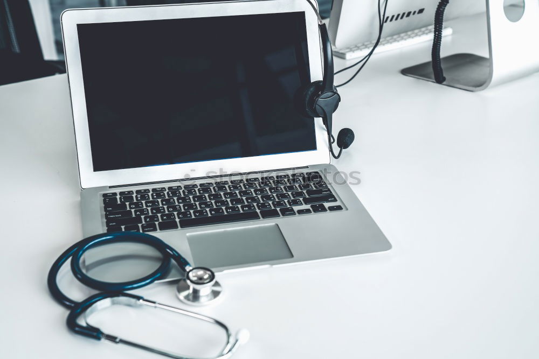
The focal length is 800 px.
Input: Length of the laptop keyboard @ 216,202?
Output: That's around 274 mm.
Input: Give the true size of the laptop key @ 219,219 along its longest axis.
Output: My estimate is 92 mm.
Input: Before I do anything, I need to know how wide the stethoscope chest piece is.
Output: About 44 mm across.
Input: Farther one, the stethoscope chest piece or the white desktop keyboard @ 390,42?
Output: I think the white desktop keyboard.
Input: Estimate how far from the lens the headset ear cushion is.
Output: The camera is 1024 mm from the headset ear cushion.
